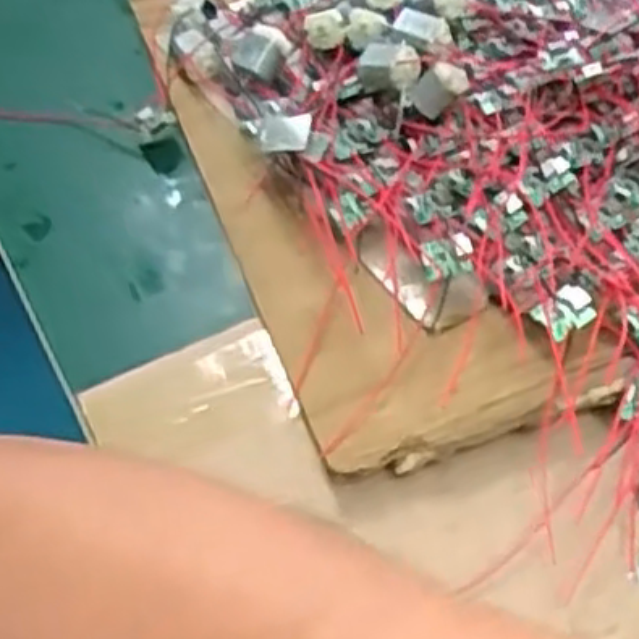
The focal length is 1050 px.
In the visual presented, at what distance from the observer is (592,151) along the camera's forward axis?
431 millimetres

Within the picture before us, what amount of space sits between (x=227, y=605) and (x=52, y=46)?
0.43 m

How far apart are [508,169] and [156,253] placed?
0.514 feet

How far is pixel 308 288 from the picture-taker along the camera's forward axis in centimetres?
43.2

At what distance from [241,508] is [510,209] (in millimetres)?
173

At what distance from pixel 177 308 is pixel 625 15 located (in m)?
0.26

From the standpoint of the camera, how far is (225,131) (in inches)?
19.88

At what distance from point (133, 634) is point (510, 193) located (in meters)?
0.23

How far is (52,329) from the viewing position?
45.3 cm

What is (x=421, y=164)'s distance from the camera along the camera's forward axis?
436 mm

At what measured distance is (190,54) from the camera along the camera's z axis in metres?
0.52

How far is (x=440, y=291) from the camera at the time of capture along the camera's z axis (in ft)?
1.35

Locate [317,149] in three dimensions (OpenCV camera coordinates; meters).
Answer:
(0.001, -0.071, 0.444)

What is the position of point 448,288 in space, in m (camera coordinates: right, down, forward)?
(0.052, -0.012, 0.411)

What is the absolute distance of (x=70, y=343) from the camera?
447mm

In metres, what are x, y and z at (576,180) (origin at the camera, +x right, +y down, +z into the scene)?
(0.107, -0.058, 0.423)

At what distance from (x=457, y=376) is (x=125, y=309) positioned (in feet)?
0.48

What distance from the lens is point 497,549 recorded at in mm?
352
